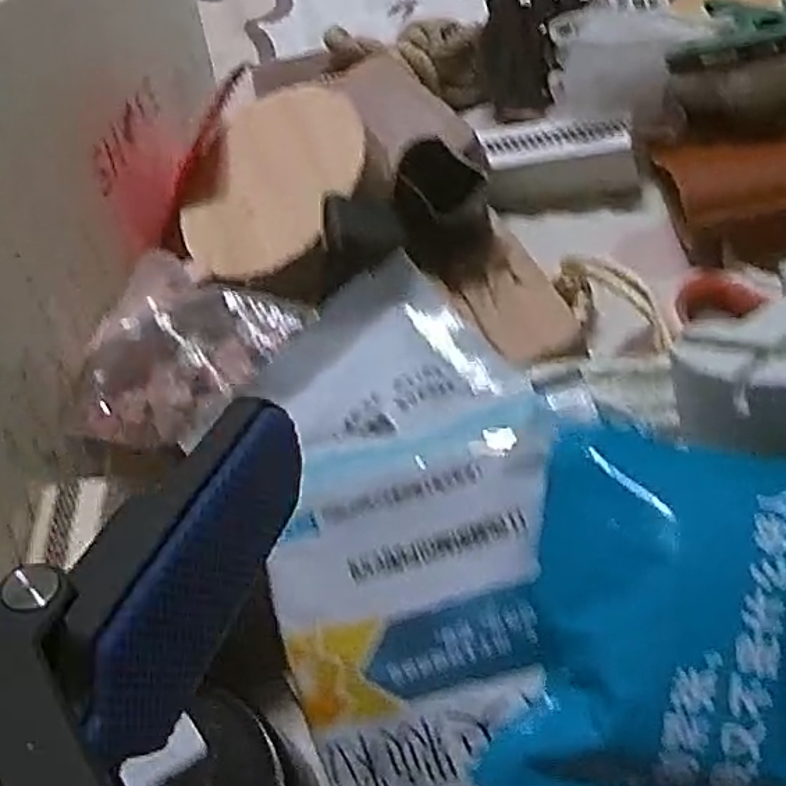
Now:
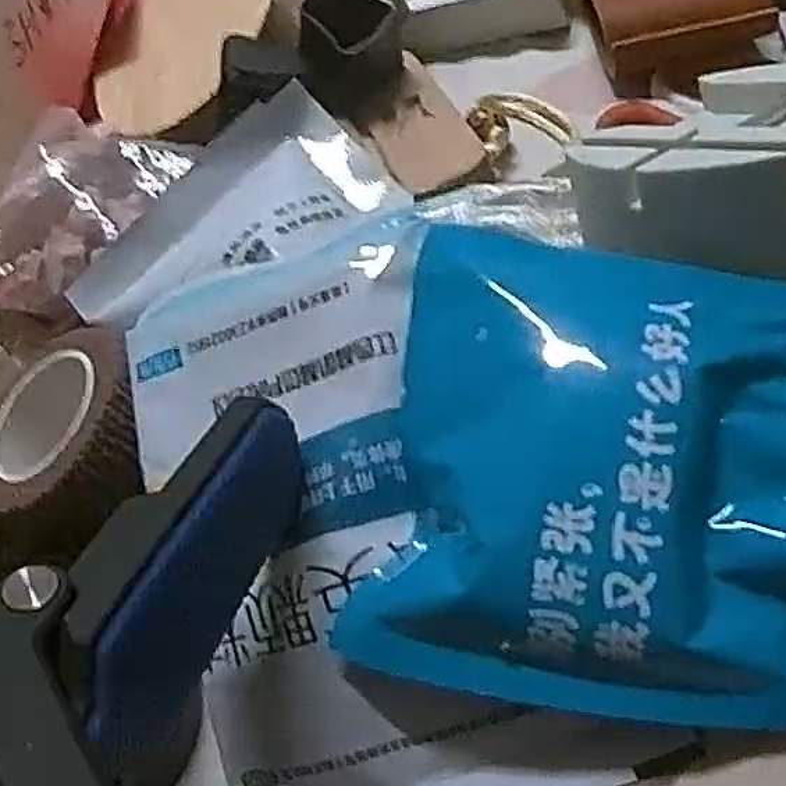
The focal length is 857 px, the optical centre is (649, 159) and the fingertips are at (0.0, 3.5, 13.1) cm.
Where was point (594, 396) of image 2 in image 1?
[714, 578]
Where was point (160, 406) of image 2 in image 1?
[295, 564]
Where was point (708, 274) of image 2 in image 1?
out of view
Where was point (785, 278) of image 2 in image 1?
out of view
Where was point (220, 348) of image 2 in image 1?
[356, 518]
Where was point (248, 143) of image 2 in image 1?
[358, 312]
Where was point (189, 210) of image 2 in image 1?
[302, 371]
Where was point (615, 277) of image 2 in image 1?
[725, 472]
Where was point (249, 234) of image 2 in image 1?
[369, 404]
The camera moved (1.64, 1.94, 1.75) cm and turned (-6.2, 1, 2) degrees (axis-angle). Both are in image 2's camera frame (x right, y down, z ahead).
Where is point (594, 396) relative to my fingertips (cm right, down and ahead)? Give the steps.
Same point in image 1: (714, 578)
Lens distortion: large, but it mostly cancels out here
Without the rotation = (714, 578) rotated by (6.2, -1, -2) degrees = (709, 466)
Parallax in x = 709 - 594 = 115 px
Pixels from centre = 709 - 649 = 60 px
Depth = (focal length * move right - pixels from centre * move ahead) / parallax = (857 * 1.64 - 60 * 1.75) / 115 = (1405.48 - 105) / 115 = 1300.48 / 115 = 11.3 cm
Right of the camera = (x - centre x) * depth / focal length = (594 - 649) * 11.3 / 857 = -0.7 cm
Down from the camera = (y - centre y) * depth / focal length = (396 - 159) * 11.3 / 857 = 3.1 cm
From the fingertips = (right, down, depth) - fingertips = (-0.7, 3.1, 11.3) - (0.0, 3.5, 13.1) = (-0.7, -0.4, -1.8) cm
Between the fingers? yes
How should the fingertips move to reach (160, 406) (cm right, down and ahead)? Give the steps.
Same point in image 1: (295, 564)
Lens distortion: too large to triangulate
Estimated depth: about 11.5 cm
Right of the camera: about -7.7 cm
Down from the camera: about 3.9 cm
From the fingertips = (right, down, depth) - fingertips = (-7.7, 3.9, 11.5) - (0.0, 3.5, 13.1) = (-7.7, 0.4, -1.6) cm
Between the fingers? no
